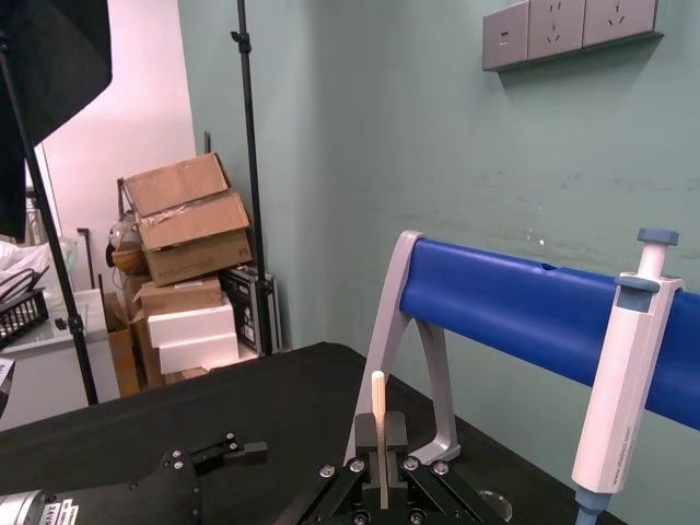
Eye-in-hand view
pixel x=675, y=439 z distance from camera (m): 0.62
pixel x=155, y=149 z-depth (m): 2.35
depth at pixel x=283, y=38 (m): 1.37
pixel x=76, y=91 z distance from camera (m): 0.97
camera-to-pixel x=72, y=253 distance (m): 1.21
